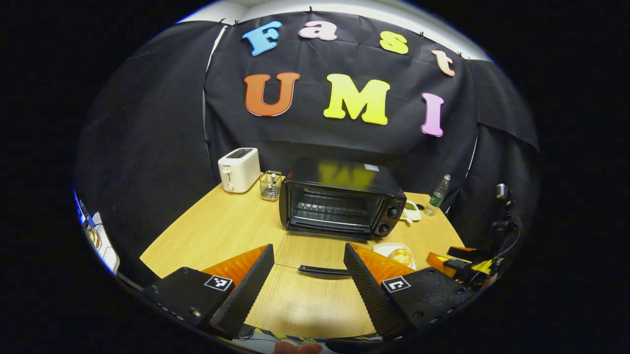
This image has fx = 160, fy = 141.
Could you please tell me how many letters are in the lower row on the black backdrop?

Three letters

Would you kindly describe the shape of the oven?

A rectangular box

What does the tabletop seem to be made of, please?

It seems to be made of light-coloured wood.

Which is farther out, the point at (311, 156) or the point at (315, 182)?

The point at (311, 156).

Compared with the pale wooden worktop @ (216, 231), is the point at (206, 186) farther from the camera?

Yes.

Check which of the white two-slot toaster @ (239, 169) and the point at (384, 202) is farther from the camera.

The white two-slot toaster @ (239, 169).

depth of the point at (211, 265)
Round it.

0.28 metres.

